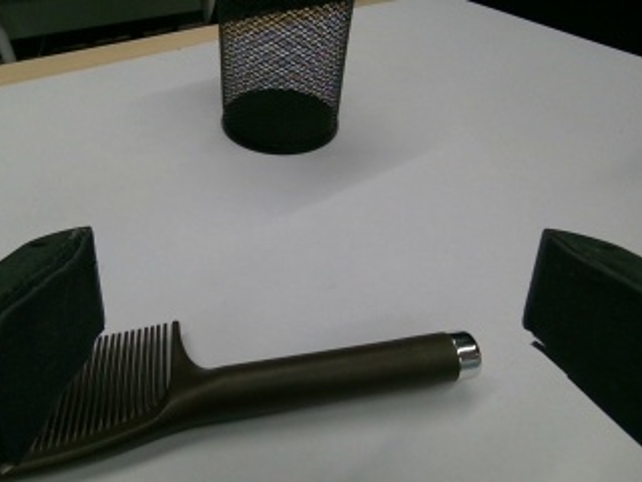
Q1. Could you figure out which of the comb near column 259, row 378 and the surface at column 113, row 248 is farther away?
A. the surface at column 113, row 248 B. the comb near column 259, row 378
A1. A

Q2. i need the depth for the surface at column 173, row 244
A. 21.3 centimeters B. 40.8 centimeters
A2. A

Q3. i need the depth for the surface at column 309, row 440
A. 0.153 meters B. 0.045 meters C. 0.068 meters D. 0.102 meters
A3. A

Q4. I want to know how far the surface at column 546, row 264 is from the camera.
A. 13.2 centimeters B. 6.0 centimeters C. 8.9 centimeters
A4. C

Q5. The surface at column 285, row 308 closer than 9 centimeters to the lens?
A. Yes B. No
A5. B

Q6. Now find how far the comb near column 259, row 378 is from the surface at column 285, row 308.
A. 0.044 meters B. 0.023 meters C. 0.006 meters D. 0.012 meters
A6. A

